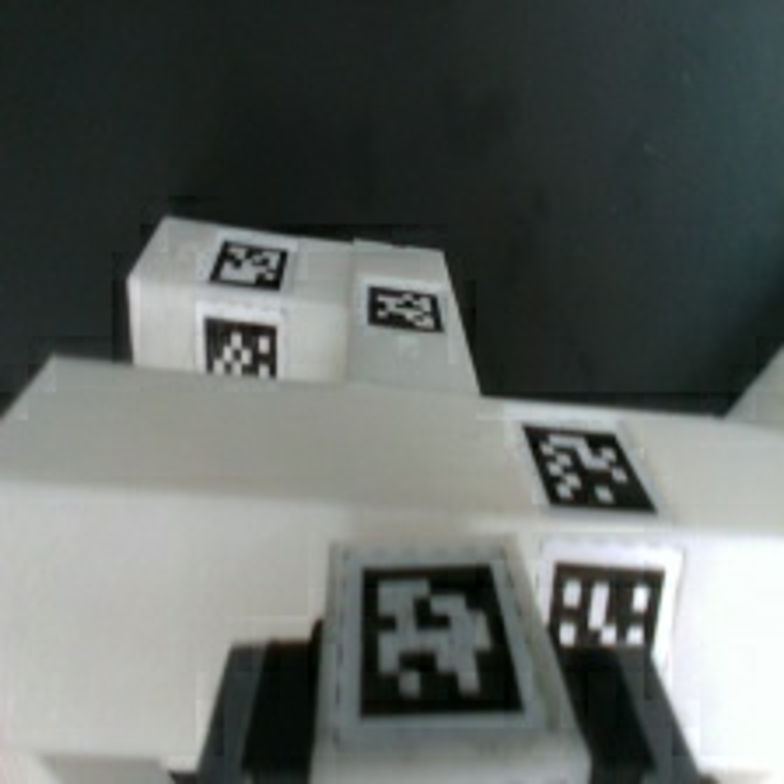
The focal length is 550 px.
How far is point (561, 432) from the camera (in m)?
0.11
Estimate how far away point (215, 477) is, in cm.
9.5
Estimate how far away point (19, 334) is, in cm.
18.6
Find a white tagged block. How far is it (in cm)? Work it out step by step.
Position in the image: (407, 327)
Edge pixels: (354, 316), (459, 322)
Size in pixels = sqrt((459 - 354)**2 + (322 - 316)**2) = 105 px
Actual size ~ 2.8 cm
Distance from the camera = focal length * actual size / size in pixels = 550 * 2.8 / 105 = 14.7 cm
